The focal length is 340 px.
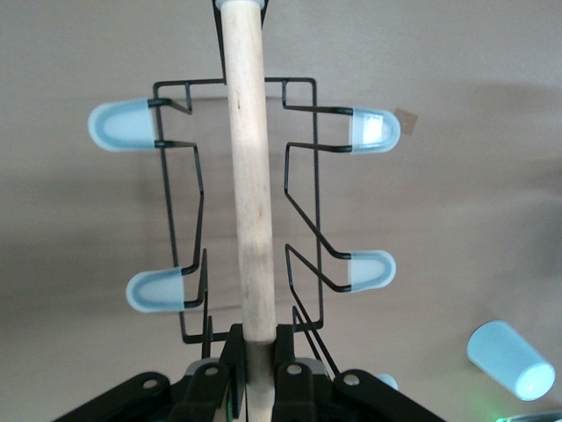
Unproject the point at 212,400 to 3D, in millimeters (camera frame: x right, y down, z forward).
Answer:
(-21, 54, 98)

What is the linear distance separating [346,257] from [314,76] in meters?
0.242

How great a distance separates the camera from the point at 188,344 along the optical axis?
41.4 cm

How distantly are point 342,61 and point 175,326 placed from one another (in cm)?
35.5

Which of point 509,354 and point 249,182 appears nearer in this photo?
point 249,182

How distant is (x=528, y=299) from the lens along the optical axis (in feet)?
1.655

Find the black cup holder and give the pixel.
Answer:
(319, 235)

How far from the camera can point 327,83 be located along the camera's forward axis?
0.359 m

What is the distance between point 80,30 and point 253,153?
0.291 metres

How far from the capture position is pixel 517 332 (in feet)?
1.708

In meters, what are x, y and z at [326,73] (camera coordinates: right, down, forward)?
(0.045, -0.148, 0.356)

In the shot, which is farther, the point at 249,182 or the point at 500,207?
the point at 500,207

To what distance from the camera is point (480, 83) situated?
39.2 cm

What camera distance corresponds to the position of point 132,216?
1.181 feet

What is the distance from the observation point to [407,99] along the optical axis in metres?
0.381

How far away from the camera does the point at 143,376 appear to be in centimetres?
11.1

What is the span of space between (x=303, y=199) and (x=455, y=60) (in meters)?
0.230

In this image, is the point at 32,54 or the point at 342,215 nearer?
the point at 32,54
